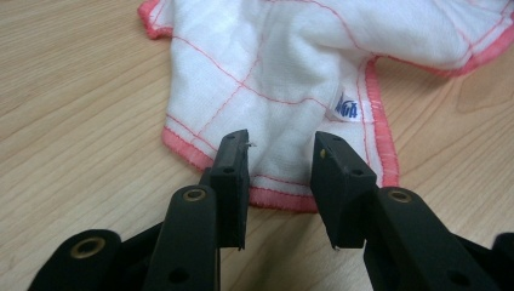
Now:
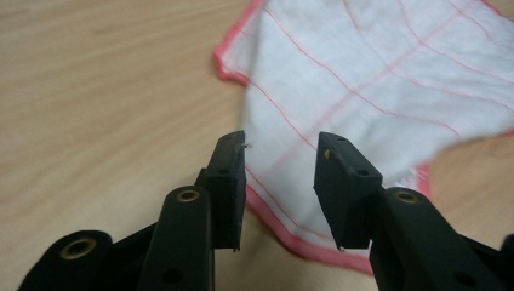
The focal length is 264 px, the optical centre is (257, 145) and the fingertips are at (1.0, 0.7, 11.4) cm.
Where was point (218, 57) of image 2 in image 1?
[146, 13]
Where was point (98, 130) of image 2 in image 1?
out of view
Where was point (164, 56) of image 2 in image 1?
[83, 19]
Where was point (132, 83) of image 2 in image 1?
[43, 53]
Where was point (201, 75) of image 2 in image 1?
[127, 40]
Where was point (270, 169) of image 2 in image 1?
[210, 120]
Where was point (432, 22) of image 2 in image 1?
out of view
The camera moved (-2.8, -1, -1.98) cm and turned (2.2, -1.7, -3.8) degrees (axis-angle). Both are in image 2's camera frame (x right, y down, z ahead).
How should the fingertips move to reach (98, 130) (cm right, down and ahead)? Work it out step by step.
Match in image 1: out of view, so can't triangulate
Depth ≈ 14.9 cm
Right of the camera = (x - centre x) × depth / focal length = (98 - 257) × 14.9 / 264 = -9.0 cm
Down from the camera = (y - centre y) × depth / focal length = (130 - 145) × 14.9 / 264 = -0.8 cm
Offset = (right, down, depth) - fingertips = (-9.0, -0.8, 14.9) - (1.0, 0.7, 11.4) = (-10.0, -1.5, 3.5) cm
Would closing now pinch that exact spot? no
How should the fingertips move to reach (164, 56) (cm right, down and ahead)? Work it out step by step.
Match in image 1: (83, 19)
Lens distortion: small
Without the rotation = (83, 19) rotated by (-2.2, 1.7, 3.8) degrees = (105, 23)
Parallax in x = 105 - 164 = -59 px
Pixels from centre = 105 - 257 = -152 px
Depth = (focal length × move right - pixels from centre × move ahead) / parallax = (264 × (-2.8) - (-152) × (-1.98)) / (-59) = (-739.2 - 300.96) / (-59) = -1040.16 / (-59) = 17.6 cm
Right of the camera = (x - centre x) × depth / focal length = (164 - 257) × 17.6 / 264 = -6.2 cm
Down from the camera = (y - centre y) × depth / focal length = (56 - 145) × 17.6 / 264 = -5.9 cm
Offset = (right, down, depth) - fingertips = (-6.2, -5.9, 17.6) - (1.0, 0.7, 11.4) = (-7.2, -6.6, 6.2) cm
Would closing now pinch that exact spot? no
